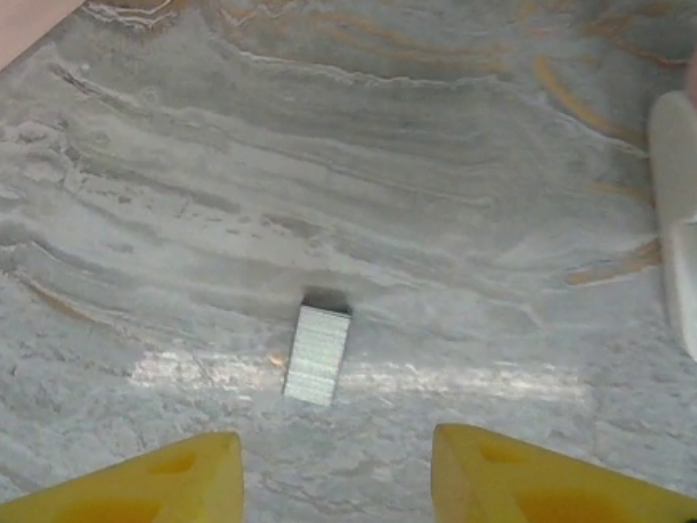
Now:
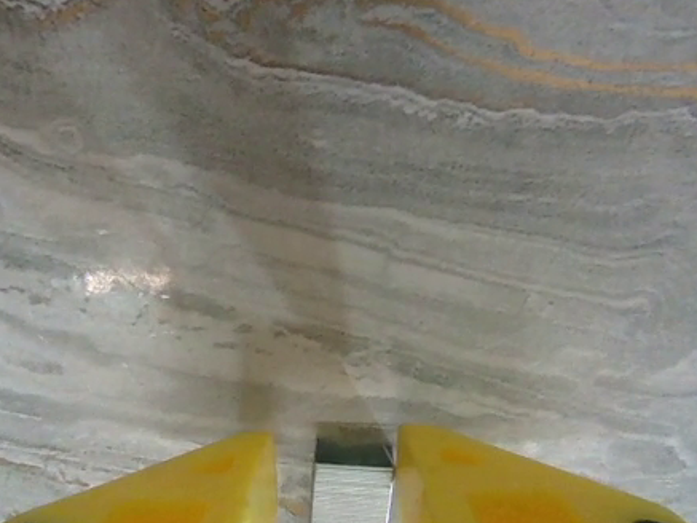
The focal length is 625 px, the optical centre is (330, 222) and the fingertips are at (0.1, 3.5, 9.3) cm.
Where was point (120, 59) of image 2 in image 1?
[182, 53]
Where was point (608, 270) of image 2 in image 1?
[463, 178]
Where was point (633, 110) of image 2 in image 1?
[464, 77]
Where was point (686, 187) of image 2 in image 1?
[502, 123]
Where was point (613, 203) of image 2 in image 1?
[460, 134]
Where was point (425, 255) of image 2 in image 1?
[351, 169]
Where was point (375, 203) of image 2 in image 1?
[320, 135]
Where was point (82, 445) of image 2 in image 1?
[139, 307]
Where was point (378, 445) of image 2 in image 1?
[330, 307]
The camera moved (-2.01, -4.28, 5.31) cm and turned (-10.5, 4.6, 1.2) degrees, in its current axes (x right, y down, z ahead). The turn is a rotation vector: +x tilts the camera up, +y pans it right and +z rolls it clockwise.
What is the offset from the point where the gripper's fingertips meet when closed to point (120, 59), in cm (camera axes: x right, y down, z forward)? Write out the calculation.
Match in image 1: (182, 53)
Lens distortion: small
Without the rotation = (182, 53) rotated by (10.5, -4.6, -1.2) degrees = (110, -80)
Parallax in y = -80 − 59 = -139 px
Pixels from centre = -80 − 222 = -302 px
Depth = (focal length × move down − pixels from centre × move ahead) ÷ parallax = (625 × (-4.28) − (-302) × 5.31) ÷ (-139) = (-2675 − (-1603.62)) ÷ (-139) = -1071.38 ÷ (-139) = 7.7 cm
Right of the camera = (x − centre x) × depth ÷ focal length = (120 − 330) × 7.7 ÷ 625 = -2.6 cm
Down from the camera = (y − centre y) × depth ÷ focal length = (59 − 222) × 7.7 ÷ 625 = -2.0 cm
Offset = (right, down, depth) − fingertips = (-2.6, -2.0, 7.7) − (0.1, 3.5, 9.3) = (-2.7, -5.5, -1.6) cm
If I closed now, would that point be between the fingertips? no
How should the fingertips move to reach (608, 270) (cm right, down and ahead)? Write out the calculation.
Match in image 1: (463, 178)
Lens distortion: small
Without the rotation = (463, 178) rotated by (10.5, -4.6, -1.2) degrees = (412, 59)
Parallax in y = 59 − 270 = -211 px
Pixels from centre = 59 − 222 = -163 px
Depth = (focal length × move down − pixels from centre × move ahead) ÷ parallax = (625 × (-4.28) − (-163) × 5.31) ÷ (-211) = (-2675 − (-865.53)) ÷ (-211) = -1809.47 ÷ (-211) = 8.6 cm
Right of the camera = (x − centre x) × depth ÷ focal length = (608 − 330) × 8.6 ÷ 625 = 3.8 cm
Down from the camera = (y − centre y) × depth ÷ focal length = (270 − 222) × 8.6 ÷ 625 = 0.7 cm
Offset = (right, down, depth) − fingertips = (3.8, 0.7, 8.6) − (0.1, 3.5, 9.3) = (3.7, -2.8, -0.7) cm
If I closed now, would that point be between the fingertips? no
